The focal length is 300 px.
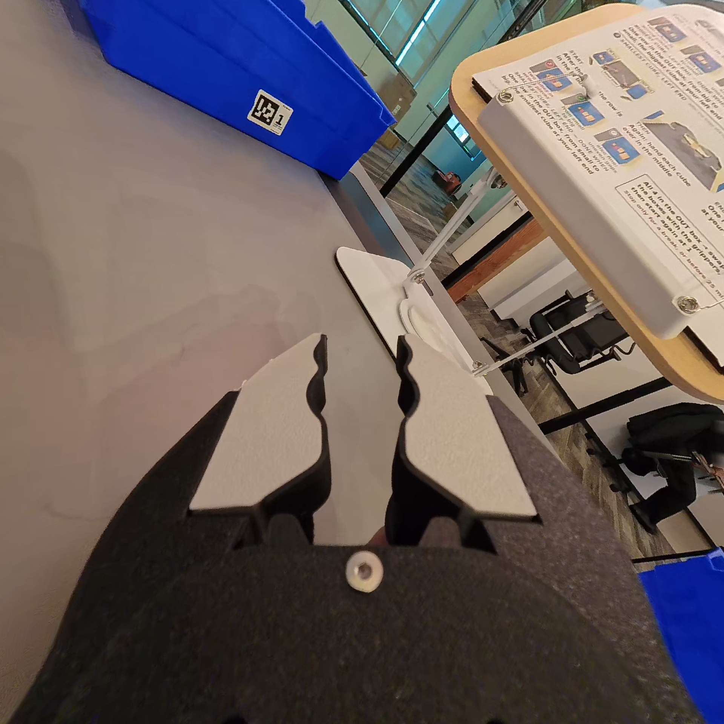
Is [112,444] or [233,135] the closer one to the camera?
[112,444]

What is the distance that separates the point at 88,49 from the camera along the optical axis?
0.742 feet

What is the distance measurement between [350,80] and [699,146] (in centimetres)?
31.0

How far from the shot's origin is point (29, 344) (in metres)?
0.113

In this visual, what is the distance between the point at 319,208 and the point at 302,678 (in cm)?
37.9

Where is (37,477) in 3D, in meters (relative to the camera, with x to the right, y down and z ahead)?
(-0.104, 0.037, 0.097)

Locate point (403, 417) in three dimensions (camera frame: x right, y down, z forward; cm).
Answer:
(3.3, 4.4, 24.3)

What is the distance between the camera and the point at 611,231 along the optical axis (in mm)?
198

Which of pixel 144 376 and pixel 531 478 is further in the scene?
pixel 144 376

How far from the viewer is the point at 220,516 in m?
0.061

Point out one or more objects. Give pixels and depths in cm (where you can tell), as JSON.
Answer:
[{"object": "long blue plastic bin", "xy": [219, 70], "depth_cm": 25.9}, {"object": "black square code", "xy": [270, 112], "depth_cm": 31.0}, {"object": "thin white stand", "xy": [450, 235]}, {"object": "printed instruction sheet", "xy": [626, 129], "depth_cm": 24.3}]

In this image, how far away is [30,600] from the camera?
0.277ft

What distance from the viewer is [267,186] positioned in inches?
11.57

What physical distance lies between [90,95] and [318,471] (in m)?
0.296

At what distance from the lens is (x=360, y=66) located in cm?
451.8

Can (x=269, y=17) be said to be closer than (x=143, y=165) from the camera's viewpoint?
No

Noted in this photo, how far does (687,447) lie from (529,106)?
4129 mm

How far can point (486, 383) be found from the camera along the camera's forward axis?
0.389 m
